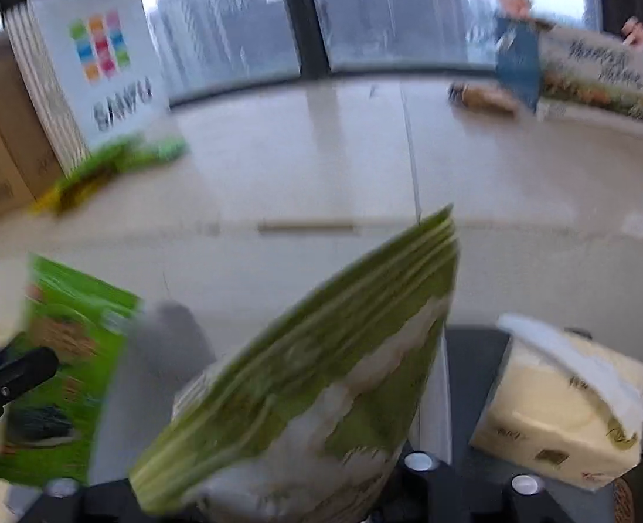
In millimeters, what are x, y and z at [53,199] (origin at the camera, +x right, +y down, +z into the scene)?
(-448, -120, 483)

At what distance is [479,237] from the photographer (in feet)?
0.928

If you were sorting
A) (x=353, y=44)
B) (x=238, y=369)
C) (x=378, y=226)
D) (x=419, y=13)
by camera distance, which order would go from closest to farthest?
(x=238, y=369)
(x=378, y=226)
(x=419, y=13)
(x=353, y=44)

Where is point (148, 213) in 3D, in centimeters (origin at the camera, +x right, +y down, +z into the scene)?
(-20.1, -6.0, 38.7)

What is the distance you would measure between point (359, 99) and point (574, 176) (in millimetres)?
376

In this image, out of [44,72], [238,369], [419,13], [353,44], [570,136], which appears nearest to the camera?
[238,369]

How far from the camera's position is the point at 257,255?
336 mm

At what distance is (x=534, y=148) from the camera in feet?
1.234

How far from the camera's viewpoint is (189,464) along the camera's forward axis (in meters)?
0.055

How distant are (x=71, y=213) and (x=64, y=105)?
244 millimetres

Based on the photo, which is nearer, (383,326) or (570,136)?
(383,326)

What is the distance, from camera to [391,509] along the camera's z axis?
66 millimetres

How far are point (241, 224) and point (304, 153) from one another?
0.149 meters

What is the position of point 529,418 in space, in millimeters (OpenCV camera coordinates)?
(146, 102, 201)

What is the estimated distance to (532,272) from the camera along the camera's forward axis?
0.949 feet

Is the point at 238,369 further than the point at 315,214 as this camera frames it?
No

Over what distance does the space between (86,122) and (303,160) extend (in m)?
0.468

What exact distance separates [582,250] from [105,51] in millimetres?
848

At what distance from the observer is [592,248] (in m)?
0.257

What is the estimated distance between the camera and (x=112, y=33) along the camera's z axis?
1.838 ft

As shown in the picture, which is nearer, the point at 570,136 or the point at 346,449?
the point at 346,449

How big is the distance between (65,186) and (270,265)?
14.93 inches

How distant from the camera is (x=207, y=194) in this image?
1.281ft
